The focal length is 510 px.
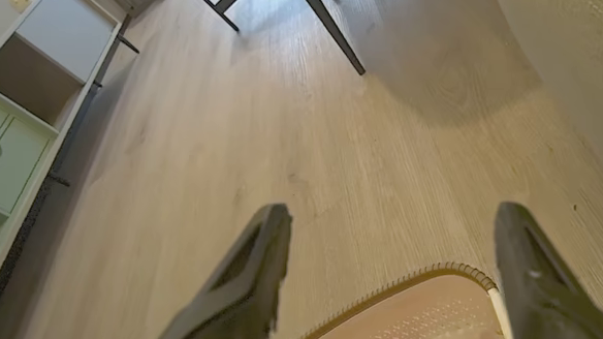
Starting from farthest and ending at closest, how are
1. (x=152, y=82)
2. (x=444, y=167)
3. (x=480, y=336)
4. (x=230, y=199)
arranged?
(x=152, y=82)
(x=230, y=199)
(x=444, y=167)
(x=480, y=336)

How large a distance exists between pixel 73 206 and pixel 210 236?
3.556 ft

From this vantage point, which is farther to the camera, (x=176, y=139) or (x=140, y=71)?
(x=140, y=71)

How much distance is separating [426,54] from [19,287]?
5.510 feet

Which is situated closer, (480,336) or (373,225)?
(480,336)

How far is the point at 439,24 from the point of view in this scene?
100.0 cm

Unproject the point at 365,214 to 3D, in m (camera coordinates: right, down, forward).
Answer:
(0.106, 0.074, 0.848)

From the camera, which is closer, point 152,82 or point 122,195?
point 122,195

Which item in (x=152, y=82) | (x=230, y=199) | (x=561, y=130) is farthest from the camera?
(x=152, y=82)

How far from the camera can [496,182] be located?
678mm

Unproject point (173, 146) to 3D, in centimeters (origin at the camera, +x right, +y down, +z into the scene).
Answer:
(-39.1, -7.7, 168.8)

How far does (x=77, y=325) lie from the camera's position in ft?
4.70

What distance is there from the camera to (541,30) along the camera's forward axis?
0.36 meters

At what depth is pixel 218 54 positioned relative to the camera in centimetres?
191.5

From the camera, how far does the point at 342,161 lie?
979 mm

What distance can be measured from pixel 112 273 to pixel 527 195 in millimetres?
1169

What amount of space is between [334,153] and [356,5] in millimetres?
518

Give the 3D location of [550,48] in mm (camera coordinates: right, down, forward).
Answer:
(184, -90, 349)

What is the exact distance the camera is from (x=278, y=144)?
1.21 metres

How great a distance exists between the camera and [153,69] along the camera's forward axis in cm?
243.7

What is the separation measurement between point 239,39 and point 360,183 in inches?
43.85

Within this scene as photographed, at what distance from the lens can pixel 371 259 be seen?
779 mm
